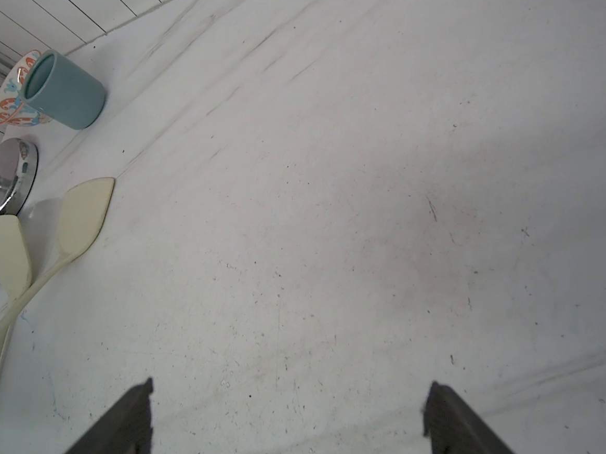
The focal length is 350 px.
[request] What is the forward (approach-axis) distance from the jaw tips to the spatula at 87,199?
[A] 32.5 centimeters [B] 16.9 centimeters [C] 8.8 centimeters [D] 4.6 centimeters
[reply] A
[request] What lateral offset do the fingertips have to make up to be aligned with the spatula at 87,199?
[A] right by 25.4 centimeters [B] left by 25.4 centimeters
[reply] B
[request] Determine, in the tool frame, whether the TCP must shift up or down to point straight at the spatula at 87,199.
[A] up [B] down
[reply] B
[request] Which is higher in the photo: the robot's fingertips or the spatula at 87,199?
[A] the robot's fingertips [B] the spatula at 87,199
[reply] B
